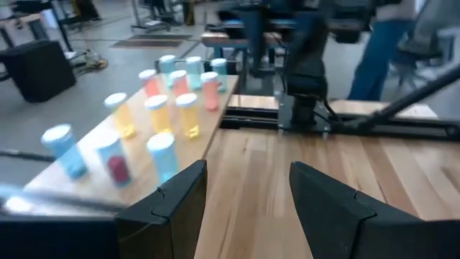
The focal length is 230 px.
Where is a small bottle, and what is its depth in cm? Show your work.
Pixel: (58, 139)
Edges: (52, 127), (78, 178)
Size in pixels = √((78 - 52)² + (178 - 127)²) = 57 px
Actual size ≈ 6.6 cm
Depth = focal length × actual size / size in pixels = 230 × 6.6 / 57 = 26.6 cm
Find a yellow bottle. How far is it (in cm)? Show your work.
Pixel: (185, 101)
Edges: (186, 93), (188, 136)
Size in pixels = √((188 - 186)² + (136 - 93)²) = 43 px
Actual size ≈ 6.2 cm
Depth = focal length × actual size / size in pixels = 230 × 6.2 / 43 = 33.2 cm
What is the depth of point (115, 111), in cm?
32.2
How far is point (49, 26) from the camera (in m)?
3.426
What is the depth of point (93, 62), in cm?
339.3
